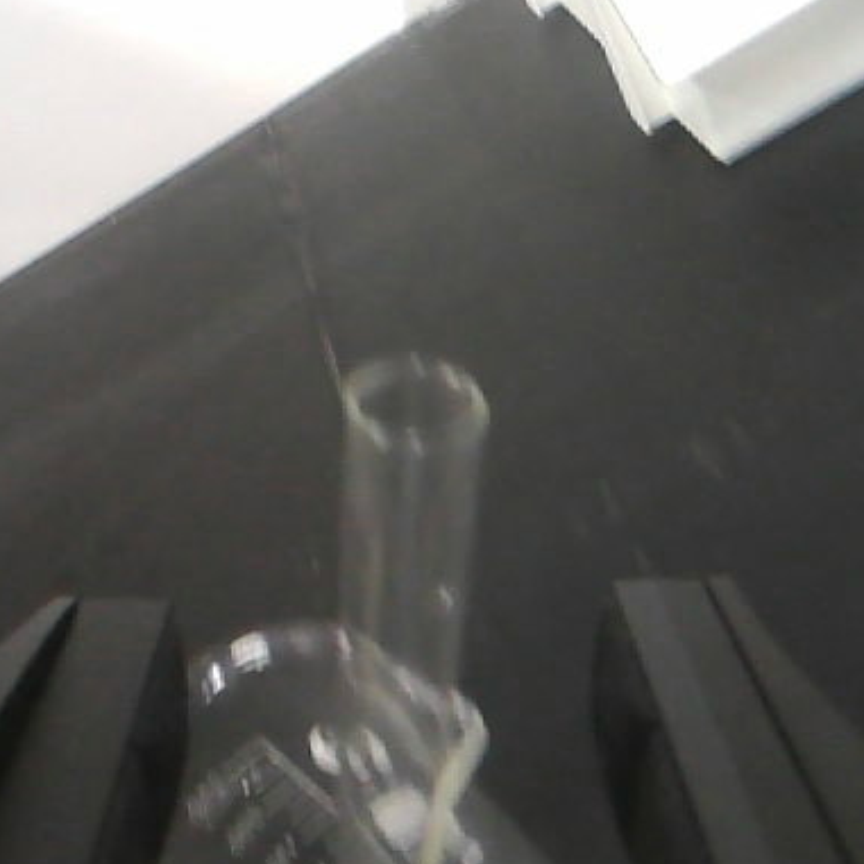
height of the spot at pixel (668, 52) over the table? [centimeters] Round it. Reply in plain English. It's 6 cm up.
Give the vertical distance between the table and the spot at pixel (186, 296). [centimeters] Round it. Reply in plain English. It's 0 cm up.
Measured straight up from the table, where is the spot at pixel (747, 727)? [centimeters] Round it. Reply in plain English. It's 16 cm up.
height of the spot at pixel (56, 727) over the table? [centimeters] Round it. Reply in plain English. Its height is 19 cm.
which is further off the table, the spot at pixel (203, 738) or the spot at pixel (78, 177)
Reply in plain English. The spot at pixel (203, 738) is higher.
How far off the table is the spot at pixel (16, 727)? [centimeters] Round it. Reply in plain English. It's 19 cm up.
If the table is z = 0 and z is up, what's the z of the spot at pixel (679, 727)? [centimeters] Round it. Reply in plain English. It's 16 cm up.
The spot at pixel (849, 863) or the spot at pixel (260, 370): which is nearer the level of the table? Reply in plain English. The spot at pixel (260, 370) is lower.
